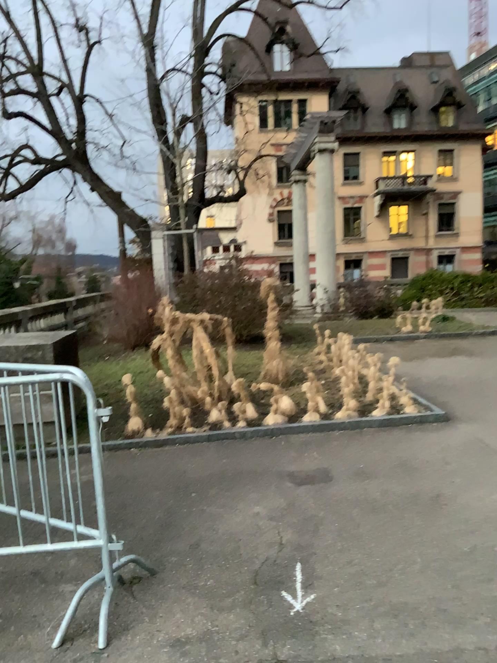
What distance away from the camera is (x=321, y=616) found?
2.40 m

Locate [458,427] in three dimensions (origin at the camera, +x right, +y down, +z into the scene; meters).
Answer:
(1.91, 0.94, 4.99)

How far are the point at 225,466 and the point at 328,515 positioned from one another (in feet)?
4.03

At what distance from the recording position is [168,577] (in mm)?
2793

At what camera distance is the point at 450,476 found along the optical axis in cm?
383

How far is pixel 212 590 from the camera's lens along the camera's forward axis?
8.73 ft

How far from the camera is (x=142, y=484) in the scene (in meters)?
4.10

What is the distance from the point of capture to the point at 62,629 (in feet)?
7.89

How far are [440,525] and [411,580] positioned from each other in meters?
0.61

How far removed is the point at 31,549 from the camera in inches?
98.4

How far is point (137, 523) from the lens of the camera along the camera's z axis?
11.3ft

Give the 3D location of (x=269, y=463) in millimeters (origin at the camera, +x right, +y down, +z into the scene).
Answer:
(176, 1123, 4434)

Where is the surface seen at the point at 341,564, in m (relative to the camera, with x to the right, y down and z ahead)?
(0.48, 1.22, 2.80)

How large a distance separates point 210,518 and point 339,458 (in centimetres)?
141

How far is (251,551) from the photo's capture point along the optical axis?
301cm
